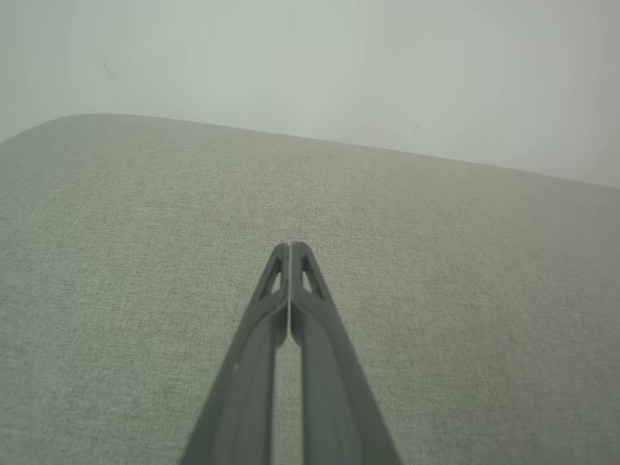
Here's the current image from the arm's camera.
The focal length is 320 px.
Input: Would you say the spot at column 447, row 312 sits under 500 mm away from the camera? Return a boolean.
Output: true
Input: Does the spot at column 444, row 138 fall at a range of less than 400 mm from the camera? Return a boolean.
Output: false
Input: When you look at this picture and think about how far things are from the camera, which would you say is nearer, the spot at column 103, row 433 or the spot at column 395, row 201?
Output: Of the spot at column 103, row 433 and the spot at column 395, row 201, nearest the camera position is the spot at column 103, row 433.
Input: Distance from the spot at column 447, row 312 to the spot at column 395, row 201?
Output: The segment joining the spot at column 395, row 201 and the spot at column 447, row 312 has a length of 129 mm.
